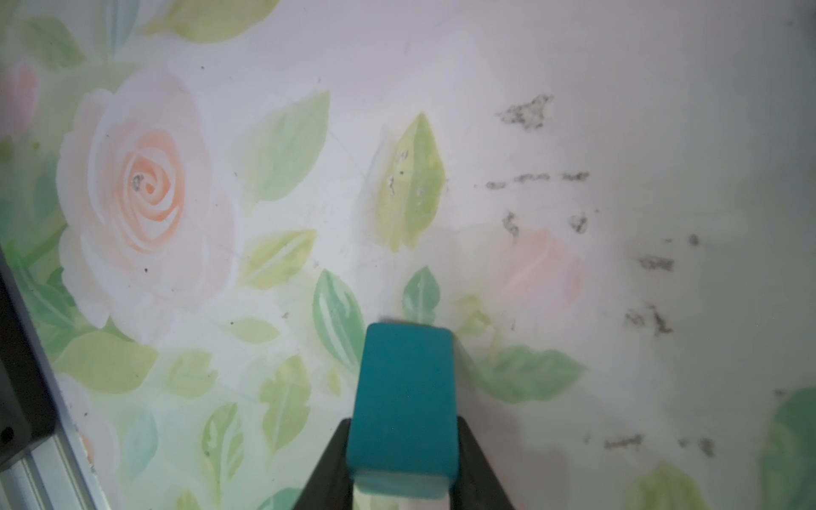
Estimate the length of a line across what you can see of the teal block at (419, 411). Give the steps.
Actual span ≈ 2.9 cm
Edge pixels: (354, 406), (456, 415)
Apparent span = √((456 − 354)² + (415 − 406)²) = 102 px
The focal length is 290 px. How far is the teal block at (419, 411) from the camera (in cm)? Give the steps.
Distance = focal length × actual span ÷ apparent span = 290 × 2.9 ÷ 102 = 8.2 cm
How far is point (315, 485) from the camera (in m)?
0.067
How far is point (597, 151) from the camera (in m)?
0.085
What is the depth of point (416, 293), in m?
0.100
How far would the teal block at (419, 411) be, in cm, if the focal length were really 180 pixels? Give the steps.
Distance = focal length × actual span ÷ apparent span = 180 × 2.9 ÷ 102 = 5.1 cm
